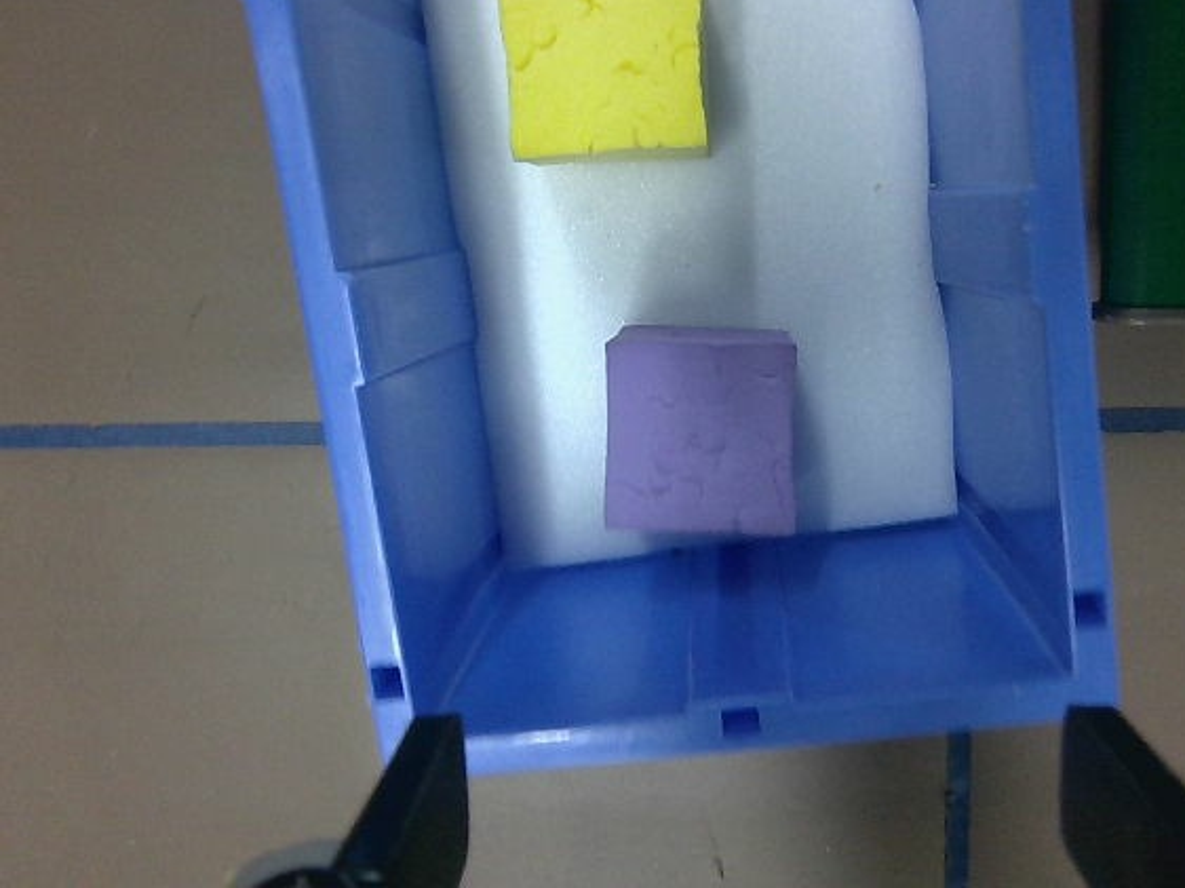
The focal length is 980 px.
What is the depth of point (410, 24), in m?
0.330
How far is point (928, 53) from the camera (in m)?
0.328
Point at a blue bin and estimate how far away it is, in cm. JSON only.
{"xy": [321, 256], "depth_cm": 24.9}
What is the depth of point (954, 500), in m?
0.360
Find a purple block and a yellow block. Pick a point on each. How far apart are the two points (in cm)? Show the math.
Purple block: at (698, 433), depth ≈ 30.0 cm
Yellow block: at (606, 51), depth ≈ 28.4 cm
Gap in the image plane ≈ 11.5 cm
Depth gap = 30.0 − 28.4 = 1.6 cm
Total distance = √(gap in the image plane² + depth gap²) = √(11.5² + 1.6²) = 11.6 cm
